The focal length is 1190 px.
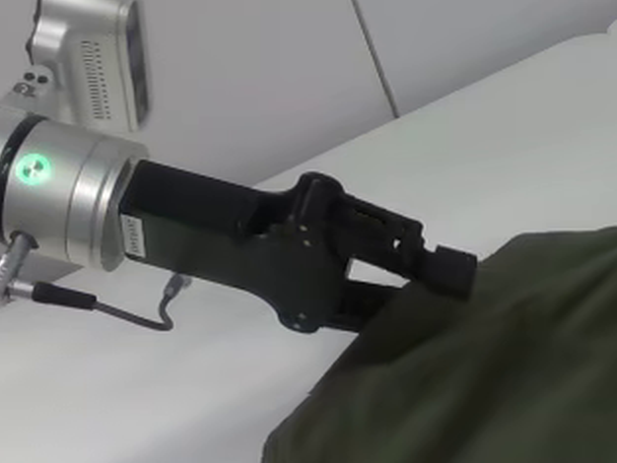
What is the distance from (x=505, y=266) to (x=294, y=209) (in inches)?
4.88

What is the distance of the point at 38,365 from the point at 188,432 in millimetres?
163

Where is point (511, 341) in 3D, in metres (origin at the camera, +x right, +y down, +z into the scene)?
(0.088, 0.048, 0.513)

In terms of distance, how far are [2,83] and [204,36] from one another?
0.445 feet

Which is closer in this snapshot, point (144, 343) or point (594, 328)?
point (594, 328)

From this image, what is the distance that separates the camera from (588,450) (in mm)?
438

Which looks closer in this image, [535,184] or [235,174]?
[535,184]

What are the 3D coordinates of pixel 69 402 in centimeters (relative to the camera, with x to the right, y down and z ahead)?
(-12.5, 9.0, 65.2)

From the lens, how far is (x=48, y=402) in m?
0.661

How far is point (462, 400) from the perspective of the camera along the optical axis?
49.0 centimetres

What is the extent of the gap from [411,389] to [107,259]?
5.67 inches

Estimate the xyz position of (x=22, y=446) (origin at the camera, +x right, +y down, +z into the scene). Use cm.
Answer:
(-14.4, 10.8, 62.7)

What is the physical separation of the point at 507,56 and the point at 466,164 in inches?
7.47

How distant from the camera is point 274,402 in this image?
0.570 metres

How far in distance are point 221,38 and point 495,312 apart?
1.218 feet

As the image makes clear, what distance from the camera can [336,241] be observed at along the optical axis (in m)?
0.529

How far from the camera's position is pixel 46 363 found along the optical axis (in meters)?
0.707

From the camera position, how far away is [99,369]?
67.3 cm

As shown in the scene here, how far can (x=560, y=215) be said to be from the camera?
0.625 meters

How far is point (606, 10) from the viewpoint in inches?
35.40

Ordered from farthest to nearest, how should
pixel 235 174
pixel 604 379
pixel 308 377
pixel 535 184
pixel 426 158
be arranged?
pixel 235 174 → pixel 426 158 → pixel 535 184 → pixel 308 377 → pixel 604 379

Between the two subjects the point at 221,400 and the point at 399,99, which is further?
the point at 399,99

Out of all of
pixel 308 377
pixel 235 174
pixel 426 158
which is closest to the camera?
pixel 308 377
